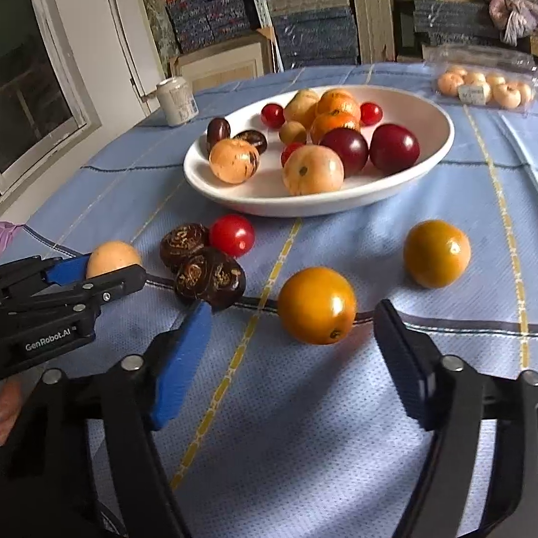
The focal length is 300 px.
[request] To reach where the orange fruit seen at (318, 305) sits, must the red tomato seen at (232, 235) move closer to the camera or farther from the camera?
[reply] closer
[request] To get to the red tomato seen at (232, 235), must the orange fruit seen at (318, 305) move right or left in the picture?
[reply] left
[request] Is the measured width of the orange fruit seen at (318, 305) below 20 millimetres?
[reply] no
